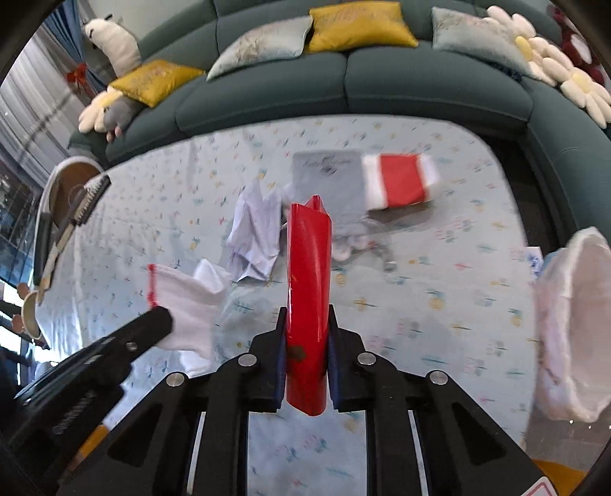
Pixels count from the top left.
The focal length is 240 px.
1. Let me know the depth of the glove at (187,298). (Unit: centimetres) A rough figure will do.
approx. 15 cm
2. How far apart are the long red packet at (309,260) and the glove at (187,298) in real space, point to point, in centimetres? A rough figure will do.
approx. 10 cm
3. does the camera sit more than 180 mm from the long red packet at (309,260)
no
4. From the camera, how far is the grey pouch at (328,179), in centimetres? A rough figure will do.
approx. 23 cm
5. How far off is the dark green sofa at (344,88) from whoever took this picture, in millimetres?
approx. 613 mm
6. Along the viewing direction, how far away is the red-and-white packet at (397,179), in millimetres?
approx. 228 mm
